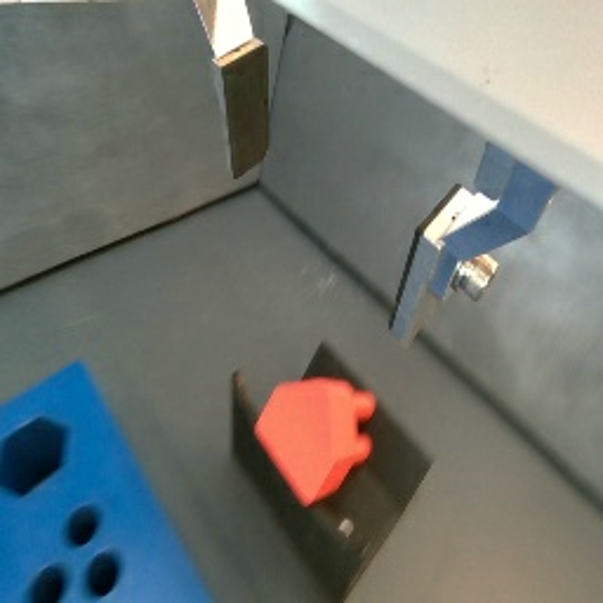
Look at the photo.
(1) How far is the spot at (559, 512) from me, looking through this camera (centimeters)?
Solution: 31.2 centimeters
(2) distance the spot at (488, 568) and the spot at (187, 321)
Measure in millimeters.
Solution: 313 millimeters
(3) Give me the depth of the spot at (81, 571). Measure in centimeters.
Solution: 20.0 centimeters
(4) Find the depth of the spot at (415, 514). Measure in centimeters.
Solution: 29.5 centimeters
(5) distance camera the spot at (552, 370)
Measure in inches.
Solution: 13.7 inches
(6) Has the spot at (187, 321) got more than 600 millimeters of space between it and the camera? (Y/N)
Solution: N
